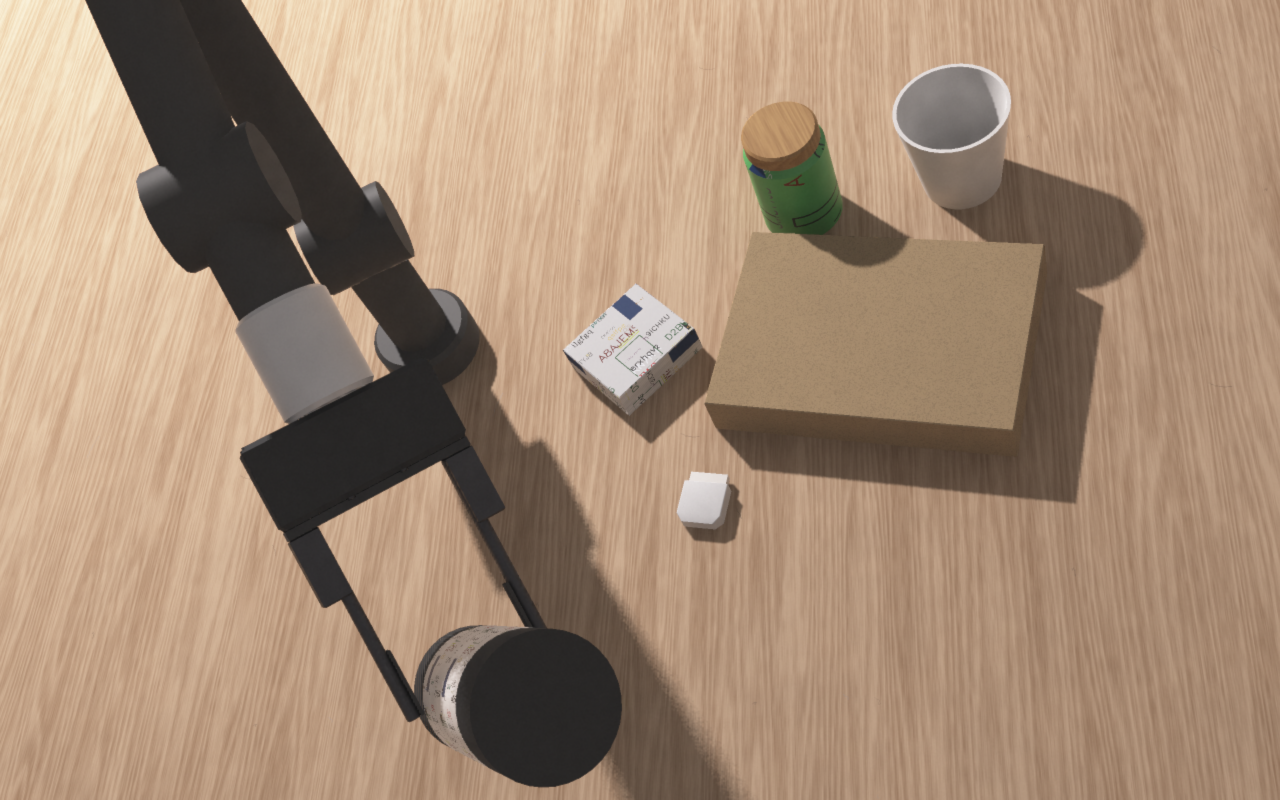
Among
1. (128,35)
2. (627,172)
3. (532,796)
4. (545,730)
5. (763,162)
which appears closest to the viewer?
(545,730)

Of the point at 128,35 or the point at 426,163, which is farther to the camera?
the point at 426,163

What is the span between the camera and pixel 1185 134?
45.46 inches

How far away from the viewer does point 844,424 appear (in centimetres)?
107.6

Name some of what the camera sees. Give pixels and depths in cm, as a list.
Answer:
- jar (791, 169): 113.1 cm
- bottle (521, 701): 71.6 cm

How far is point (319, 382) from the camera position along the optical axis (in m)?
0.829

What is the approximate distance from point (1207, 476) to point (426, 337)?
604 mm

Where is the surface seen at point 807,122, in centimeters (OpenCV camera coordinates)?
(12.8, -21.2, 113.0)

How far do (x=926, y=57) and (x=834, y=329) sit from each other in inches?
12.23

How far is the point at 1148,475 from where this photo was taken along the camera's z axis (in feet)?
3.336

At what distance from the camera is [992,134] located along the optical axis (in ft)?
3.608

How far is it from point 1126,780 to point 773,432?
0.353 m

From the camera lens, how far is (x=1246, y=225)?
109.7 centimetres

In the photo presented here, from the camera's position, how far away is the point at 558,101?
53.99 inches

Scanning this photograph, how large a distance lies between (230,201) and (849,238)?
1.660ft

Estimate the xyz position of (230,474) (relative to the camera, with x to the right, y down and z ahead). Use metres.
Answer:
(-0.346, 0.063, 1.249)

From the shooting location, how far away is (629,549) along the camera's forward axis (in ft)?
3.615

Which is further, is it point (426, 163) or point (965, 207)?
point (426, 163)
